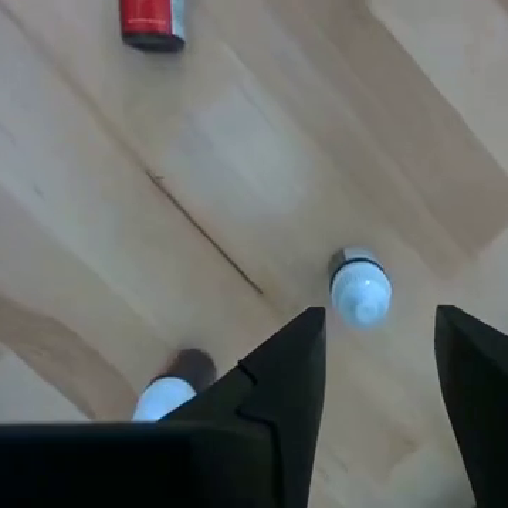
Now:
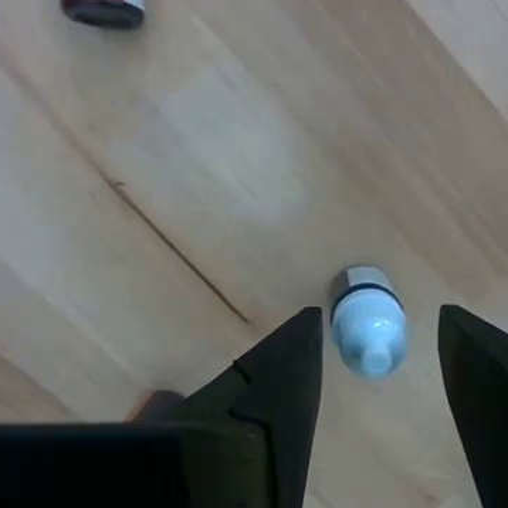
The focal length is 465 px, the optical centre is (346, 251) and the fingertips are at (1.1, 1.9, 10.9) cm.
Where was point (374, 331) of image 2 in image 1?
[365, 290]
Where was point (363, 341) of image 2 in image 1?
[357, 298]
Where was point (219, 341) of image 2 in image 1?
[237, 309]
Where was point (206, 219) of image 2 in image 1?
[229, 208]
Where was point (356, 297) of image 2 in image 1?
[351, 267]
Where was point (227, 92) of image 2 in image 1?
[250, 107]
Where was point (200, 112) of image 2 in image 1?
[227, 122]
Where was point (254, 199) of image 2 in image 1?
[269, 193]
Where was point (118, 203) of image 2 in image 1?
[157, 193]
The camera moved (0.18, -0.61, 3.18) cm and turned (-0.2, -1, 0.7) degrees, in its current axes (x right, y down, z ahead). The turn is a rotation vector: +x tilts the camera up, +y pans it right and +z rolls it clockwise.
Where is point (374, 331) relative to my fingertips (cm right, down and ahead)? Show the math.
Match in image 1: (365, 290)
Lens distortion: small
Corrected for the turn = (365, 290) rotated by (0.2, 1, -0.7) degrees = (374, 288)
Disparity in y = 288 - 331 = -43 px
Pixels from centre = 288 - 251 = 37 px
Depth = (focal length × move down - pixels from centre × move ahead) / disparity = (465 × (-0.61) - 37 × 3.18) / (-43) = (-283.65 - 117.66) / (-43) = -401.31 / (-43) = 9.3 cm
Right of the camera = (x - centre x) × depth / focal length = (374 - 346) × 9.3 / 465 = 0.6 cm
Down from the camera = (y - centre y) × depth / focal length = (331 - 251) × 9.3 / 465 = 1.6 cm
From the fingertips = (right, down, depth) - fingertips = (0.6, 1.6, 9.3) - (1.1, 1.9, 10.9) = (-0.5, -0.3, -1.6) cm
Would the fingertips close on that exact spot? yes
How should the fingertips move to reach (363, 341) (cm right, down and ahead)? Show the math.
Match in image 1: (357, 298)
Lens distortion: small
Corrected for the turn = (357, 298) rotated by (0.2, 1, -0.7) degrees = (366, 296)
Disparity in y = 296 - 341 = -45 px
Pixels from centre = 296 - 251 = 45 px
Depth = (focal length × move down - pixels from centre × move ahead) / disparity = (465 × (-0.61) - 45 × 3.18) / (-45) = (-283.65 - 143.1) / (-45) = -426.75 / (-45) = 9.5 cm
Right of the camera = (x - centre x) × depth / focal length = (363 - 346) × 9.5 / 465 = 0.3 cm
Down from the camera = (y - centre y) × depth / focal length = (341 - 251) × 9.5 / 465 = 1.8 cm
From the fingertips = (right, down, depth) - fingertips = (0.3, 1.8, 9.5) - (1.1, 1.9, 10.9) = (-0.8, -0.1, -1.4) cm
Would the fingertips close on that exact spot? yes
